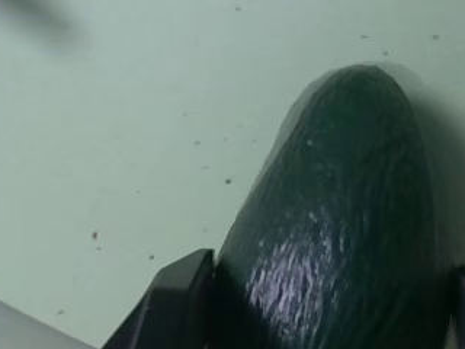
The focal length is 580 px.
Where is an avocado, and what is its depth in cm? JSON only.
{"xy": [329, 309], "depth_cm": 10.1}
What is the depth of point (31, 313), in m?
0.205
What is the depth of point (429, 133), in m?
0.147
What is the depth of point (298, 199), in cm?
10.7
